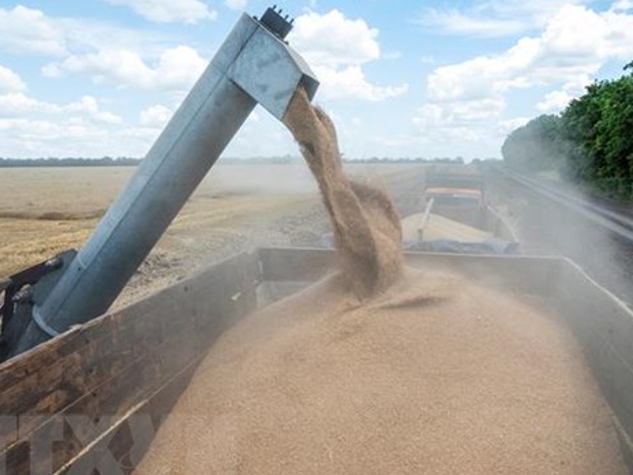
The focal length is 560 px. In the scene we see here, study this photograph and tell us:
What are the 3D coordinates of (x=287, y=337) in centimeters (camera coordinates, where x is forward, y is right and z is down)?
(467, -24, 82)

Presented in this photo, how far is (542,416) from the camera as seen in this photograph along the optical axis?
3.72 meters

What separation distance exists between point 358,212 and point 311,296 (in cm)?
99

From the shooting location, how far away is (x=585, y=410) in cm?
382

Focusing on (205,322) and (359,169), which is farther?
(359,169)

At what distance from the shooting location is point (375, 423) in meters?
3.61

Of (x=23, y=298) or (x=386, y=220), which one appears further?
(x=386, y=220)

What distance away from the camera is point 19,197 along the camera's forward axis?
120 ft

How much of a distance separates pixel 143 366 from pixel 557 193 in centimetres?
3053

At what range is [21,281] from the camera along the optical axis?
4.37 m

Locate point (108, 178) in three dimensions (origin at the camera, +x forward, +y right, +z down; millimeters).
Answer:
(69056, -24797, -7123)

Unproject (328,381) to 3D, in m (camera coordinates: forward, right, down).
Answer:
(3.99, 0.09, 1.01)

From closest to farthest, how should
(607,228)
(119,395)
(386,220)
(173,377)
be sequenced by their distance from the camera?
(119,395)
(173,377)
(386,220)
(607,228)

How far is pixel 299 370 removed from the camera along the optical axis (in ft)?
13.7

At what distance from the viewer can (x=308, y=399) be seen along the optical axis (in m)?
3.86

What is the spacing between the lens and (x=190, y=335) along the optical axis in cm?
457

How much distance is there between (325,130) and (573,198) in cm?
2637

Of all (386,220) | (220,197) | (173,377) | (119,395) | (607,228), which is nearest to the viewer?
(119,395)

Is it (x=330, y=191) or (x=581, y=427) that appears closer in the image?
(x=581, y=427)

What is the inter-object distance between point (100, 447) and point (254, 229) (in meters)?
15.4

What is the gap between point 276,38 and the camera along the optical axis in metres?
4.00

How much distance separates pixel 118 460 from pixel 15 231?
18.7 meters

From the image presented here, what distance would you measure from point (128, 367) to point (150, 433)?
487mm
